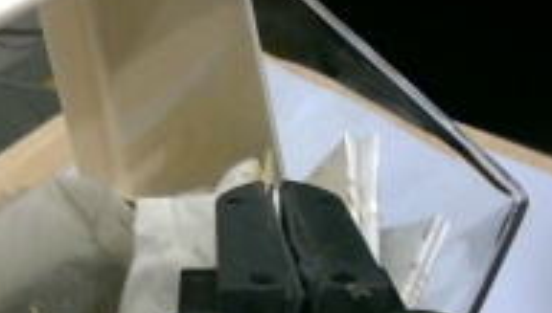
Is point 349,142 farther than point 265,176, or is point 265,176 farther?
point 265,176

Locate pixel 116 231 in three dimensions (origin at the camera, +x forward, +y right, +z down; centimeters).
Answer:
(14.6, -3.8, 1.8)

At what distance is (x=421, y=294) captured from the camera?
135 mm

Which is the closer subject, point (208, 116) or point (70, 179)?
point (70, 179)

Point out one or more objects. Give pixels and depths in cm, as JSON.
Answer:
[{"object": "tea bags", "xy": [24, 282], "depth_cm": 13.9}]

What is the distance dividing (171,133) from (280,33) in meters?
0.06

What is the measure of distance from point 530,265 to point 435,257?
0.921 feet

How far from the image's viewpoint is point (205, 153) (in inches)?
7.45

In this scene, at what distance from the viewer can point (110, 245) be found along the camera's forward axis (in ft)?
0.48

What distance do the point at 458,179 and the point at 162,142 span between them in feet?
0.32

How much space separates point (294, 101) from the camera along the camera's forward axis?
0.534 ft

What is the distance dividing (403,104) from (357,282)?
2.74 inches

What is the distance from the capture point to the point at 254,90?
0.551 feet

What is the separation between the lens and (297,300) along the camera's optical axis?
8.3 cm

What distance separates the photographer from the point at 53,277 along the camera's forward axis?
141 millimetres

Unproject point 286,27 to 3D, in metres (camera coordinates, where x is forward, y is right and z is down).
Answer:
(0.152, 0.002, -0.031)

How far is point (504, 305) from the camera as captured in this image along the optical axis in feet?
1.20
